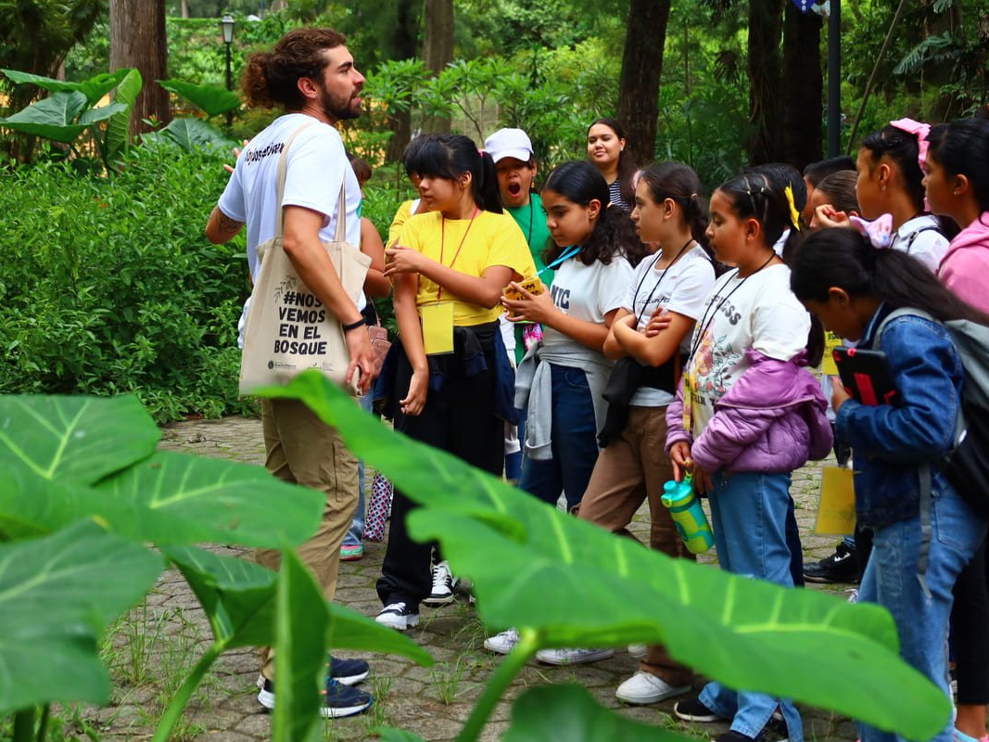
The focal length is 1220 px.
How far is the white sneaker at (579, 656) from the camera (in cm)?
437.9
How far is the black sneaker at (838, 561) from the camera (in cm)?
534.0
